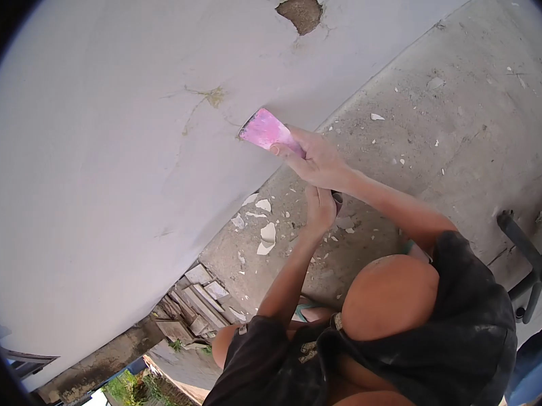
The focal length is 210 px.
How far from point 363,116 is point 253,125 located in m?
0.31

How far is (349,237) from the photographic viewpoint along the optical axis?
1.719ft

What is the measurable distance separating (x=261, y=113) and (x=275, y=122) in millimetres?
23

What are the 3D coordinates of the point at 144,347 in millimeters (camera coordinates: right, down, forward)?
(-1135, 1240, 1225)

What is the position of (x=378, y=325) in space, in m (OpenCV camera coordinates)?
(0.096, 0.114, 0.148)

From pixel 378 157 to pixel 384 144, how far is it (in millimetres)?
36

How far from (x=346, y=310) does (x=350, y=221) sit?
0.36 meters

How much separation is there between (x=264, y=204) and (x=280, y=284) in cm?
29.1

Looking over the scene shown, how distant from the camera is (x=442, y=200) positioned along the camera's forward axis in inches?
15.06

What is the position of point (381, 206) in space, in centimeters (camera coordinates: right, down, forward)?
(16.5, 0.5, 28.0)

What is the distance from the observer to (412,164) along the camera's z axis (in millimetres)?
401

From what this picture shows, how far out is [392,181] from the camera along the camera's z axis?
17.08 inches

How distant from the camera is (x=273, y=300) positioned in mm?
356

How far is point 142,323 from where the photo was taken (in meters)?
1.29

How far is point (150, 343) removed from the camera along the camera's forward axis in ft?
4.17

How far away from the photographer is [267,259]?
26.73 inches

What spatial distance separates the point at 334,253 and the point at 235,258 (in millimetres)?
355

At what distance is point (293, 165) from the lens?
0.899 feet
